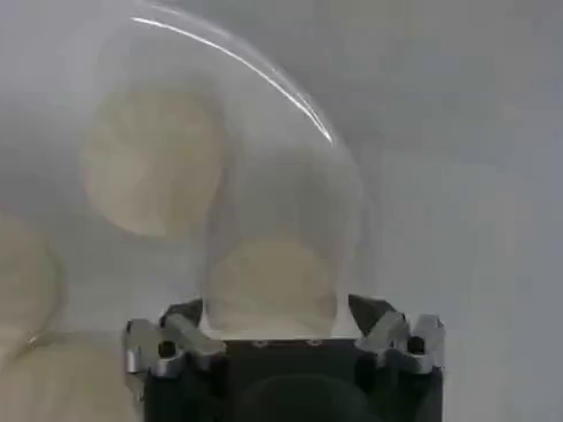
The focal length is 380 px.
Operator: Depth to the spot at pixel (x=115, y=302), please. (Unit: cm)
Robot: The camera is 20.8cm from the spot at pixel (x=115, y=302).
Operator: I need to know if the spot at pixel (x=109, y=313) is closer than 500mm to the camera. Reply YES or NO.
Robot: YES
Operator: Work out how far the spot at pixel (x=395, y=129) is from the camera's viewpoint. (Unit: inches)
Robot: 9.9in or so.
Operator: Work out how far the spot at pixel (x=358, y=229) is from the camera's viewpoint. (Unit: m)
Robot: 0.239m or so.
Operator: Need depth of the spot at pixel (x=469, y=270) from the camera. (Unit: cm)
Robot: 26.1cm or so.
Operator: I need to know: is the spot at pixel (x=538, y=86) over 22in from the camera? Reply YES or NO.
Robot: NO
